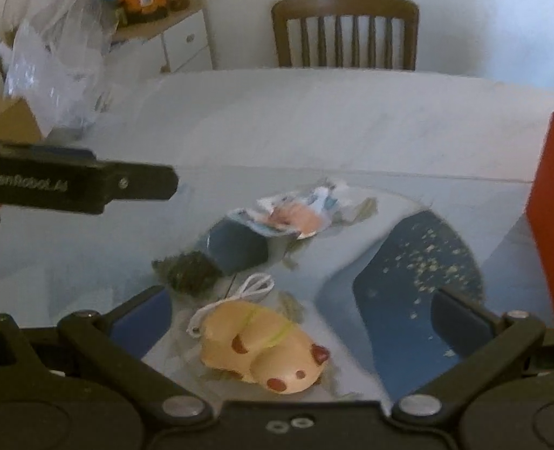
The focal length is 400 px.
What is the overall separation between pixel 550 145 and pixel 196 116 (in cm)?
45.9

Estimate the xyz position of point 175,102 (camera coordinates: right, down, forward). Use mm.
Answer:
(-165, -193, 609)

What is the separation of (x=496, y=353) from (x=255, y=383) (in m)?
0.193

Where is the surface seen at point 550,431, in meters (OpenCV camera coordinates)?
(0.037, 0.029, 0.040)

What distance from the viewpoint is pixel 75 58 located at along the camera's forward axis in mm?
630

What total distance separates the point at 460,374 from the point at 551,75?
4.730ft

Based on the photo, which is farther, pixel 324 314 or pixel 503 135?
pixel 503 135

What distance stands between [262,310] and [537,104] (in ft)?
1.725

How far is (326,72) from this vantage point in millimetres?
633

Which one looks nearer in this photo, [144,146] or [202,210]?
[202,210]

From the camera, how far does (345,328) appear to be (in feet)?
0.911

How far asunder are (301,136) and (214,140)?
0.112 meters

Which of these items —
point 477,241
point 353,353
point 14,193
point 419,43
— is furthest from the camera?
point 419,43

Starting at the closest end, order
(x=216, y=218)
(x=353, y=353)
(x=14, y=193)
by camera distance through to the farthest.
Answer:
(x=14, y=193) → (x=353, y=353) → (x=216, y=218)

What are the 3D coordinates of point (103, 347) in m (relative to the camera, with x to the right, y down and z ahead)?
(-0.035, 0.025, 0.074)

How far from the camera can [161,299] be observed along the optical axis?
12.3cm

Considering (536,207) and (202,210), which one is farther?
(202,210)

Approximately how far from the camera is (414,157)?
0.426 m

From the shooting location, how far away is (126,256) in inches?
14.06

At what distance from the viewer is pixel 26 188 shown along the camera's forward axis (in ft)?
0.460

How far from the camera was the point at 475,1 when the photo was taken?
99.1 cm

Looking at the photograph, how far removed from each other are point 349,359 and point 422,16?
1.174m

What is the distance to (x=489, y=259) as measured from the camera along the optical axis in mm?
304
